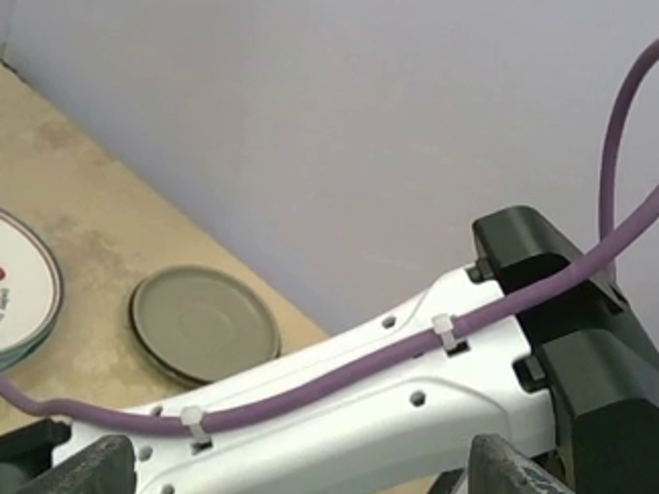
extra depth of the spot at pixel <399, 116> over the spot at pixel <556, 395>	50.5 cm.
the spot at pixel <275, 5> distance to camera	78.4 cm.
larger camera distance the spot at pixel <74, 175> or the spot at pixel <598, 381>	The spot at pixel <74, 175>.
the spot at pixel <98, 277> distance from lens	76.6 cm.
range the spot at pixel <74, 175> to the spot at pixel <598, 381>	71.7 cm.
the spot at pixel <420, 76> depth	73.3 cm.
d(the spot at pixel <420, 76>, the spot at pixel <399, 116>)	4.3 cm.
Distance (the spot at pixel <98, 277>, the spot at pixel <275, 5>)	31.2 cm.
